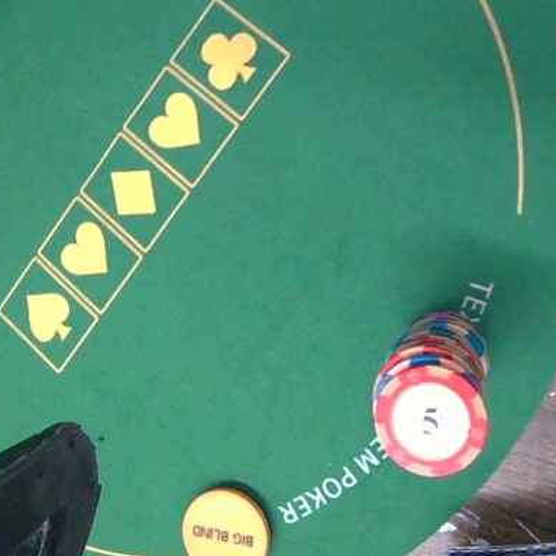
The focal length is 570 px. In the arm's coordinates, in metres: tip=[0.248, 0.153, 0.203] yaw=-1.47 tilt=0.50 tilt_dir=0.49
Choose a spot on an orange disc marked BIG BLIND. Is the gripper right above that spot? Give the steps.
Orange disc marked BIG BLIND: at (225, 529)
Where the gripper would land: (422, 358)
Offset right in the image ~ -0.111 m
Offset up in the image ~ -0.106 m
Image right, in the arm's axes = (cos(yaw), sin(yaw)) = (cos(-1.47), sin(-1.47)) = (0.101, -0.995)
Image up, in the arm's axes = (-sin(yaw), cos(yaw)) = (0.995, 0.101)
Move = offset right * image right + offset up * image up = -0.111 * (0.101, -0.995) + (-0.106) * (0.995, 0.101) = (-0.117, 0.100) m
Target = tip + move = (0.248, 0.153) + (-0.117, 0.100) = (0.131, 0.253) m
Distance to move = sqrt((-0.117)**2 + 0.100**2) = 0.154 m
Lined up (within 0.02 m)? 0.154 >= 0.02, so no
